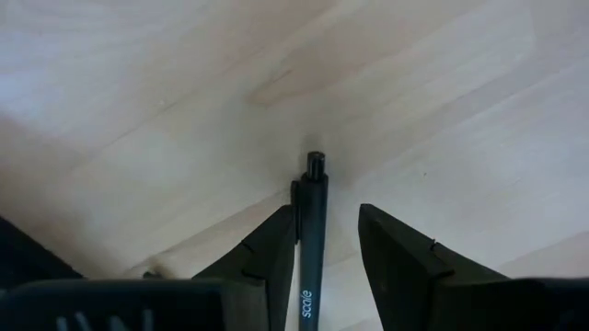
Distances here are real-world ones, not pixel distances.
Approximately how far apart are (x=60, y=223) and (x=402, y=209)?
0.140m

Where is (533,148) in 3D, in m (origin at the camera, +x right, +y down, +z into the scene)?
(0.093, -0.008, 0.116)

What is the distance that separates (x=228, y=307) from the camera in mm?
40

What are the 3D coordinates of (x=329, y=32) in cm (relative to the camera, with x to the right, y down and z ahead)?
(1.0, -4.2, 9.1)

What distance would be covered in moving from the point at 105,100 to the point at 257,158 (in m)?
0.053

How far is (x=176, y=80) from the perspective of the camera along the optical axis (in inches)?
3.74

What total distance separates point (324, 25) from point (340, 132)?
36 millimetres

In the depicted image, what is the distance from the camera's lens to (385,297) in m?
0.080

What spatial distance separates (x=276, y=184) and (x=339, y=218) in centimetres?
3.1

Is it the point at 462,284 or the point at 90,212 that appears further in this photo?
the point at 90,212

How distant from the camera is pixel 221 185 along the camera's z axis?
0.115 m

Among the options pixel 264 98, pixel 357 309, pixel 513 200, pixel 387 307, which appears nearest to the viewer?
pixel 387 307

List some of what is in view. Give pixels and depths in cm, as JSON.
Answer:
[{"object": "black pen", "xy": [311, 240], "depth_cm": 12.4}]

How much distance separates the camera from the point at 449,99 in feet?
0.341

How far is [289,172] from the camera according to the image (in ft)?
0.374

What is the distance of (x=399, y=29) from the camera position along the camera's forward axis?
0.301 ft

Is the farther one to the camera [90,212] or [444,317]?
[90,212]

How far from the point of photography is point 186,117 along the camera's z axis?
101 mm
